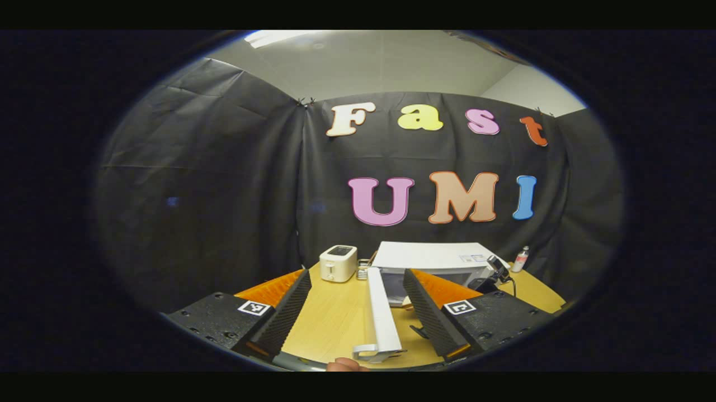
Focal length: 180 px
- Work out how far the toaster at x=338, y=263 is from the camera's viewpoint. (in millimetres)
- approx. 667 millimetres
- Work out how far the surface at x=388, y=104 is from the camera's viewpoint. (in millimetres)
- approx. 755 millimetres
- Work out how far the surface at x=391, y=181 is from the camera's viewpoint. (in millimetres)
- approx. 811 millimetres
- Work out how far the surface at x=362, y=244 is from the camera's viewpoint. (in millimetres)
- approx. 897 millimetres
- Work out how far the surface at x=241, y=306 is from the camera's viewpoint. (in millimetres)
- approx. 62 millimetres
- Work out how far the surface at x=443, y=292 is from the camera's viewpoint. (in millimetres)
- approx. 92 millimetres
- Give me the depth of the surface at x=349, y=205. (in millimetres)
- approx. 880 millimetres
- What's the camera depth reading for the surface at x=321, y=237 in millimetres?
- approx. 944 millimetres
